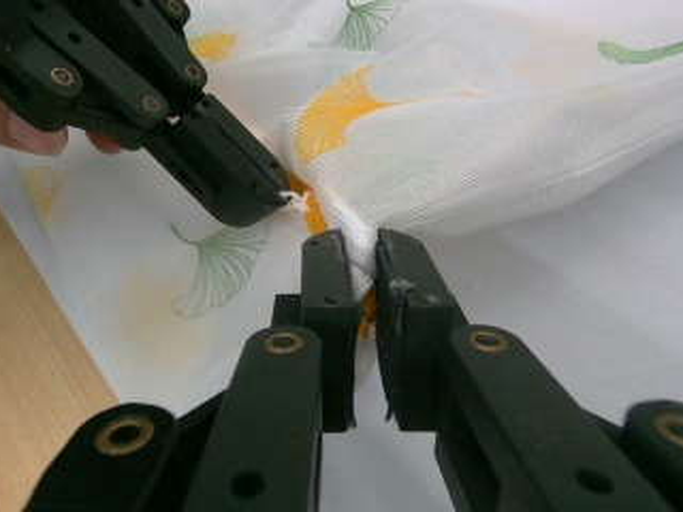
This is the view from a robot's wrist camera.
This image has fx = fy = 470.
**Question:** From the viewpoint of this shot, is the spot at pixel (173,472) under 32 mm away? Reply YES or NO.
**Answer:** NO

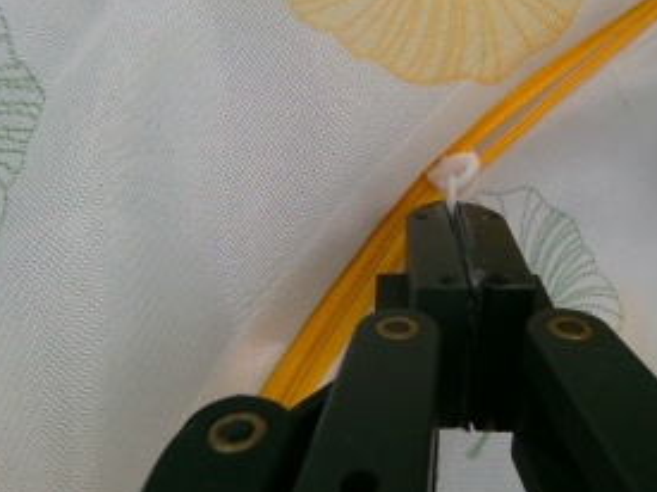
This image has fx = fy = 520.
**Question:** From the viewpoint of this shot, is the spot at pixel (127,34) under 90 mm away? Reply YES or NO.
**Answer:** NO

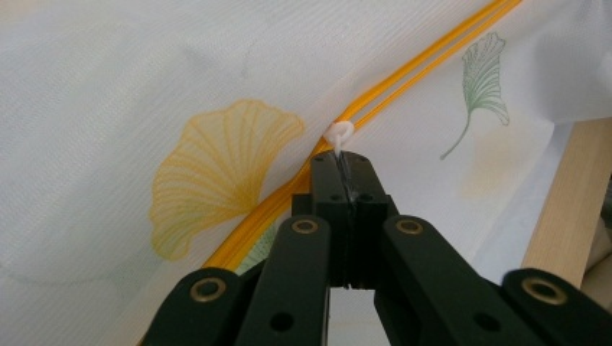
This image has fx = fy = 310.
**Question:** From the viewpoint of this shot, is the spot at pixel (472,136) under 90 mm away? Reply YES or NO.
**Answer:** NO

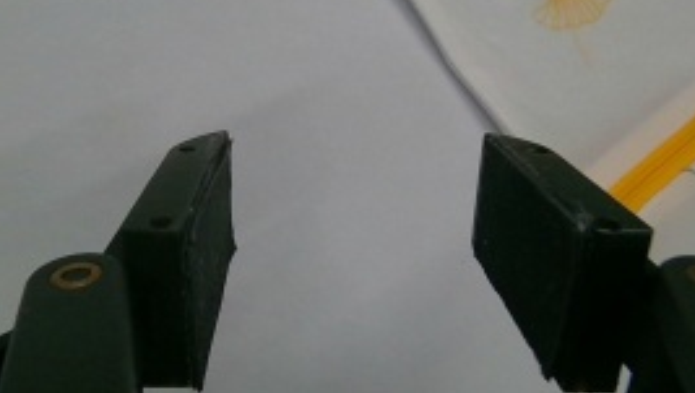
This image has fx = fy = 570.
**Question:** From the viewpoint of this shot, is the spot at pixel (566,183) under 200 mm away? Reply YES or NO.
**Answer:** YES

